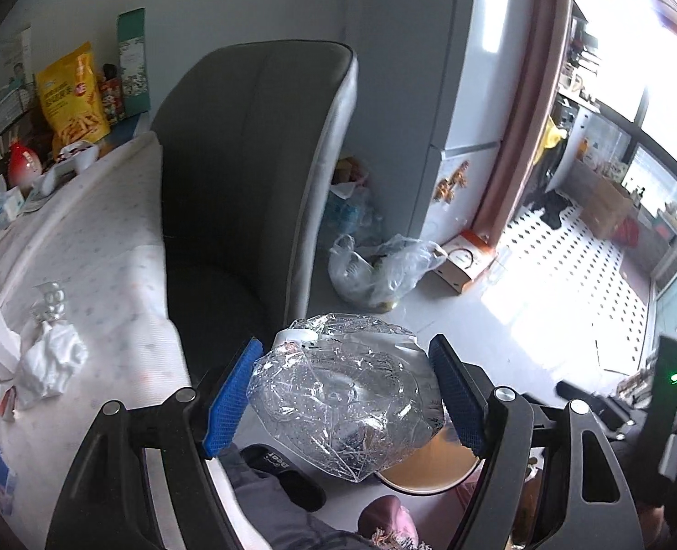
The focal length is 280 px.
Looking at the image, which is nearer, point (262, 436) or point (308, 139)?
point (308, 139)

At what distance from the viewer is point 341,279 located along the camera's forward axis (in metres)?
0.970

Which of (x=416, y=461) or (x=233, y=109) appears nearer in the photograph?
(x=233, y=109)

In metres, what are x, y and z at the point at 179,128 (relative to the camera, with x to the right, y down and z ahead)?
(-0.296, -0.268, 0.406)

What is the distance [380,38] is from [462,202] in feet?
2.315

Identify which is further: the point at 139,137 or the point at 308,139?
the point at 139,137

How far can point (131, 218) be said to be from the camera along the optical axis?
0.829ft

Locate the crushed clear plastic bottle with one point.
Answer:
(344, 399)

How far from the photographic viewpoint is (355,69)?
0.838 ft

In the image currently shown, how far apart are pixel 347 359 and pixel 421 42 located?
869 millimetres

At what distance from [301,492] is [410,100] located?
1197mm

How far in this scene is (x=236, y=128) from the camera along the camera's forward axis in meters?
0.389

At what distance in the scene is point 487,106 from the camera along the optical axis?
0.700m

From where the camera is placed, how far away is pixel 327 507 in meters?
0.606

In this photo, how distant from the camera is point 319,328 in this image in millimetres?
114

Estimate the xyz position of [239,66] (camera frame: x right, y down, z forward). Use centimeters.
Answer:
(-16.8, -34.5, 35.0)

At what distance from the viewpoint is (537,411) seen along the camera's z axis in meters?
0.065

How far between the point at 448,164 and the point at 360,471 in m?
0.891
